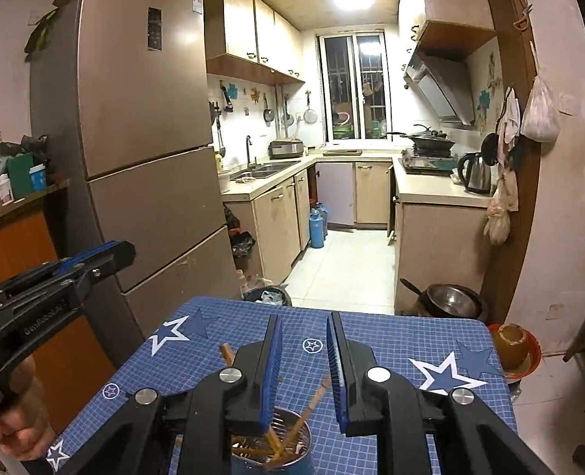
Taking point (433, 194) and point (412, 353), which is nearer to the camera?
point (412, 353)

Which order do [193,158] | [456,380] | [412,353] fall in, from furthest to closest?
[193,158]
[412,353]
[456,380]

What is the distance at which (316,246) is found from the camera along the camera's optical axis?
272.3cm

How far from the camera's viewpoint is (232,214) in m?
1.65

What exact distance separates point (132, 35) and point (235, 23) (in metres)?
1.18

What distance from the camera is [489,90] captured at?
1.14 m

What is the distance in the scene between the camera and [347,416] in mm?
64

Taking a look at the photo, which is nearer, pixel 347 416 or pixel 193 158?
pixel 347 416

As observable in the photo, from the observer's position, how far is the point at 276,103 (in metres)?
3.04

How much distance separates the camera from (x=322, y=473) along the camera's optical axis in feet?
0.95

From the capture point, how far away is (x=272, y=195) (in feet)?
6.00

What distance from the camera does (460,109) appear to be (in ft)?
4.91

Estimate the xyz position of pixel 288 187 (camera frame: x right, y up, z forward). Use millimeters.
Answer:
(-34, 378, 2108)

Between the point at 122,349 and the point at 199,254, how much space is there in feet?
1.71

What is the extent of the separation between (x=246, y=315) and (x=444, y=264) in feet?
3.83

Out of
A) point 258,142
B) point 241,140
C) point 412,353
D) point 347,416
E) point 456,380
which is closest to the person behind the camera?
point 347,416

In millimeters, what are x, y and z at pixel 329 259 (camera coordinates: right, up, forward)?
(328, -197, 2494)

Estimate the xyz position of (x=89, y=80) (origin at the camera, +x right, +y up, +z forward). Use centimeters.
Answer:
(-55.8, 43.5, 52.5)

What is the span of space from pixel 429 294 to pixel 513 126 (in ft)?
3.00

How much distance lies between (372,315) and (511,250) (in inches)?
36.31

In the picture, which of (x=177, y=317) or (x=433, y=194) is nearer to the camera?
(x=177, y=317)

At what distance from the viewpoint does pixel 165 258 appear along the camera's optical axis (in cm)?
88.8

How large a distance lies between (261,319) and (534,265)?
1.18 meters
